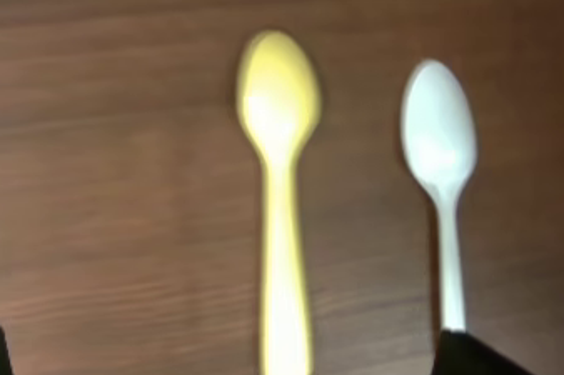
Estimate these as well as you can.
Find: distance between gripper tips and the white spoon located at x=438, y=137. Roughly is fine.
191 mm
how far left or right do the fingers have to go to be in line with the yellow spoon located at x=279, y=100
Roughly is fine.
Right by 24 mm
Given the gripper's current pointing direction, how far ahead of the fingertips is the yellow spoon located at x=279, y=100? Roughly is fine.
148 mm
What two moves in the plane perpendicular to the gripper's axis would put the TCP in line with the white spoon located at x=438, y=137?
Right by 100 mm, then down by 26 mm
